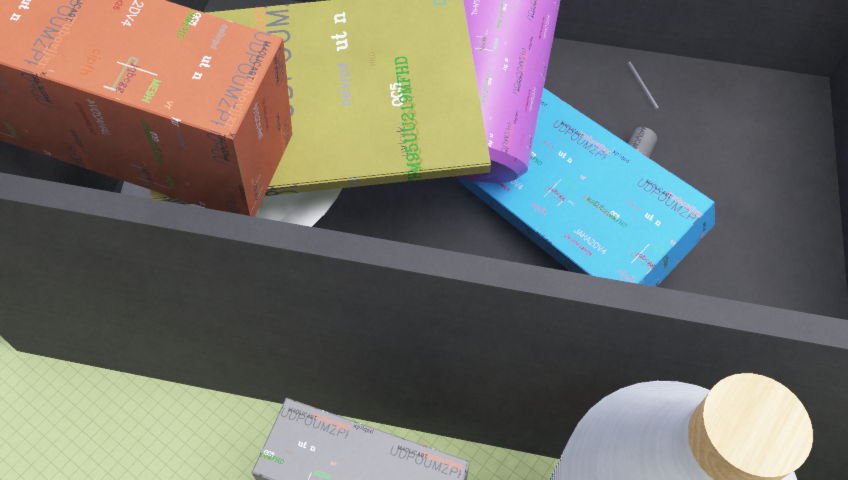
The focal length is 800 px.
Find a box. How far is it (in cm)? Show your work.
Position in the image: (599, 201)
Opposite edges: (550, 255), (625, 143)
Apparent size = sqrt((625 - 550)^2 + (255 - 143)^2) = 135 px
True size ≈ 9.6 cm
Depth = focal length * true size / apparent size = 800 * 9.6 / 135 = 56.9 cm
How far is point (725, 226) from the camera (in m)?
0.62
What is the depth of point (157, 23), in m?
0.40
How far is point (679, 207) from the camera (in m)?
0.54
